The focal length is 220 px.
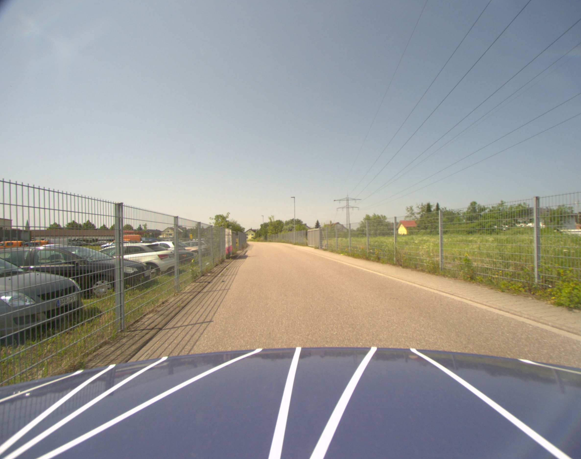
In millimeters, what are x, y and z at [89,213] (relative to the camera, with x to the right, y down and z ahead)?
(-2725, -214, 3146)

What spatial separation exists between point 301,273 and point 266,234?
53.6 meters

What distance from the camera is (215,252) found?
38.5 feet

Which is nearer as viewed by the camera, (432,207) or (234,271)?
(234,271)

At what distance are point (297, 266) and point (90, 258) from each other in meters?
9.16

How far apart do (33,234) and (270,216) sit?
58.1 meters

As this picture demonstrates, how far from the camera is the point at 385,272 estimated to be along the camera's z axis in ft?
28.0

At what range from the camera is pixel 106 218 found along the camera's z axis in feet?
11.5

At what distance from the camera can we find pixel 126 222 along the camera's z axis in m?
3.94

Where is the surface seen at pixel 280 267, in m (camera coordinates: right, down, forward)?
(-0.48, 1.93, 11.18)

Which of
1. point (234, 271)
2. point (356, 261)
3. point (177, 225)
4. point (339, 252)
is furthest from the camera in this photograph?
point (339, 252)

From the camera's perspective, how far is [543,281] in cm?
446

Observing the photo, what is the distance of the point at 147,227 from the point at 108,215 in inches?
44.2

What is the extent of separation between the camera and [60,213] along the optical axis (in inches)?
108

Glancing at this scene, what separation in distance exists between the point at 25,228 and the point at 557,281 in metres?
8.12

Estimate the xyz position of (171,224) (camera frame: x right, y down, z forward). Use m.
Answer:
(-3.10, -0.13, 5.98)

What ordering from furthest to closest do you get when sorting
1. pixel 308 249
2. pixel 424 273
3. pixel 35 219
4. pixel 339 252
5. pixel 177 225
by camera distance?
pixel 308 249
pixel 339 252
pixel 424 273
pixel 177 225
pixel 35 219

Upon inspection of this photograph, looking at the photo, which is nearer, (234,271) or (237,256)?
(234,271)

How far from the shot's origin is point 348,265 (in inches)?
420

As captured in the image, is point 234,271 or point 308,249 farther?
point 308,249

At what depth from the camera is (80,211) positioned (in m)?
2.98

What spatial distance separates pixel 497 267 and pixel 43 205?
9230mm

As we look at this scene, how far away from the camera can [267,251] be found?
23.3m
